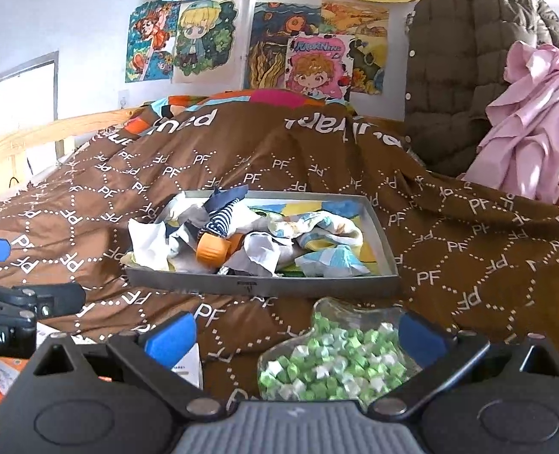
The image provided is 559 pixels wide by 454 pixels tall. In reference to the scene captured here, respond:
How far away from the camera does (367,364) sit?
22.3 cm

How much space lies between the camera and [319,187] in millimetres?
612

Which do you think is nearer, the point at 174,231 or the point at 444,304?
the point at 444,304

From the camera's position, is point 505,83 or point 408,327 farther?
point 505,83

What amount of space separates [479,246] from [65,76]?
5.763ft

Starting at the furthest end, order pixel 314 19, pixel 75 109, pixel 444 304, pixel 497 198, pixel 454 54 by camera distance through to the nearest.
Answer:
pixel 75 109
pixel 314 19
pixel 454 54
pixel 497 198
pixel 444 304

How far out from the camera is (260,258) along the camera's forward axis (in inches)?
13.39

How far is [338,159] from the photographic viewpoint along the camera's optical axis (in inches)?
25.48

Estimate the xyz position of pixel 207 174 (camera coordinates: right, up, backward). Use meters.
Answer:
(-0.148, 0.107, -0.636)

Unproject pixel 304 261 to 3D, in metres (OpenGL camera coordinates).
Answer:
(0.029, -0.041, -0.378)

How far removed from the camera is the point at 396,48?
988mm

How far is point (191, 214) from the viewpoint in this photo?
1.514 ft

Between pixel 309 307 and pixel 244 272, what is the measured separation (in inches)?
3.39

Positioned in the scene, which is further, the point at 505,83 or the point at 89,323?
the point at 505,83

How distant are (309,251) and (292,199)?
0.581 ft

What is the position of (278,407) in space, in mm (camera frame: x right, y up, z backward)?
(-1, -35, -56)

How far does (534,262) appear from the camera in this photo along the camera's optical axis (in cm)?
27.2

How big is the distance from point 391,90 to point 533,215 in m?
0.879

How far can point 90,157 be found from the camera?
2.152 ft

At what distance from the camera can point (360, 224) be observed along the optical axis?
1.742 ft

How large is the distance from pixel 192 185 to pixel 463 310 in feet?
1.714

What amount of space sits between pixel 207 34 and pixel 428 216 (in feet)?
3.519

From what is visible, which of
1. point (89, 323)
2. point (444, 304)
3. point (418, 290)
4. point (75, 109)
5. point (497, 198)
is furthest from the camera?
point (75, 109)
